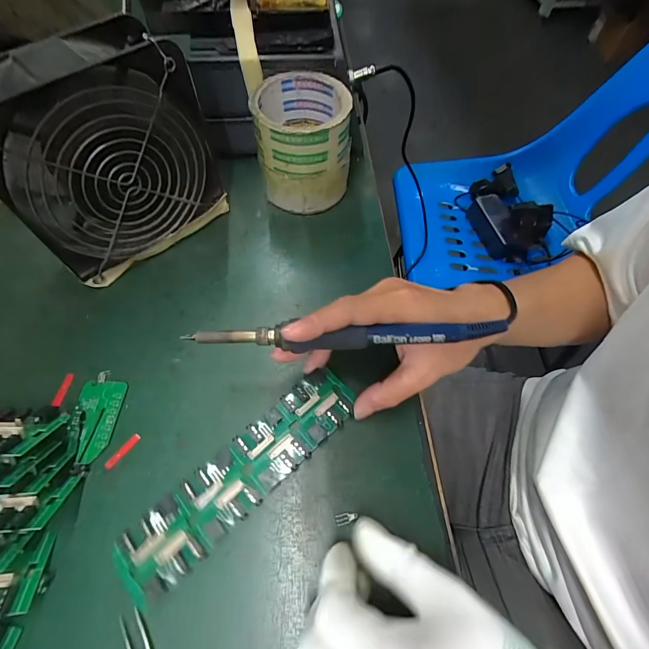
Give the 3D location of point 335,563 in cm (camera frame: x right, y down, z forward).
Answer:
(0.6, 12.7, 19.0)

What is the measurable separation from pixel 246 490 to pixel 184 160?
26.1 cm

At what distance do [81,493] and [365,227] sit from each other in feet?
1.04

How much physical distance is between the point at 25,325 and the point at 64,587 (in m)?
0.21

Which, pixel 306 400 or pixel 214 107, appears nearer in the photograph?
pixel 306 400

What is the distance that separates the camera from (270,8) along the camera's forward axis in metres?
0.32

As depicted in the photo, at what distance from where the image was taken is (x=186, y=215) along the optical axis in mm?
332

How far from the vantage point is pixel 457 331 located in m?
0.23

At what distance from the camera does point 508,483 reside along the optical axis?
1.262 ft

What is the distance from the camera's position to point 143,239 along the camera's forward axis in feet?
1.03

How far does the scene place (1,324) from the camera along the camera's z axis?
306 millimetres

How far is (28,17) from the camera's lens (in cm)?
31.3

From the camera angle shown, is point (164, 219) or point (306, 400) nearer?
point (306, 400)

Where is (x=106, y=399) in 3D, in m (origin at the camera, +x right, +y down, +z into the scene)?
(-0.165, 0.057, 0.270)

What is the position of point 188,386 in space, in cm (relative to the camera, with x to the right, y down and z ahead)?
(-10.6, 4.8, 27.7)

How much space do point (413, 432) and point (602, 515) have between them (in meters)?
0.16

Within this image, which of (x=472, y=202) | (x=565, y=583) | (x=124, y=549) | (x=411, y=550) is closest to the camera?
(x=411, y=550)

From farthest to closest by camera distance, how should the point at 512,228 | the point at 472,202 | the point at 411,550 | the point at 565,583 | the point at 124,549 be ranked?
1. the point at 472,202
2. the point at 512,228
3. the point at 565,583
4. the point at 124,549
5. the point at 411,550

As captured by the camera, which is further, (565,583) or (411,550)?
(565,583)

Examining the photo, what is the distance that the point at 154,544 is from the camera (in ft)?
0.72

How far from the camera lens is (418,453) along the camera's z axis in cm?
25.5

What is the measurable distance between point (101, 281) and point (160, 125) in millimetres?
142

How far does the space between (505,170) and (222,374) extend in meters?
0.81
